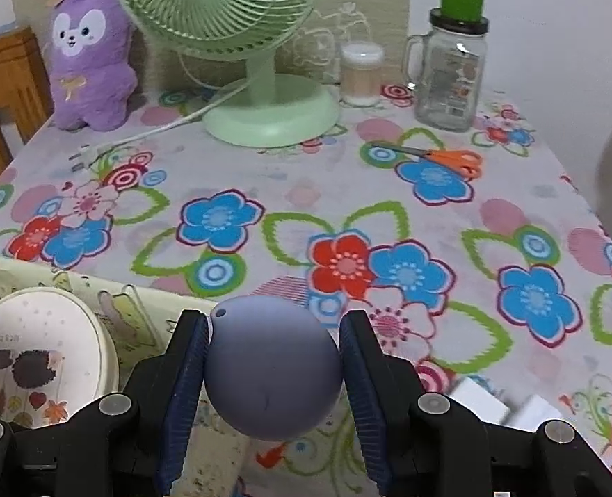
For the spot at pixel (332,59) versus the spot at pixel (238,370), closer to the camera is the spot at pixel (238,370).
The scene depth at the spot at pixel (0,124) is 23.8in.
In this image, the depth of the spot at pixel (488,464) is roughly 2.5in.
Measured from the camera, the spot at pixel (80,39) is 17.5in away.
Measured from the camera, the farther of the spot at pixel (298,221) and the spot at pixel (365,82) is the spot at pixel (365,82).
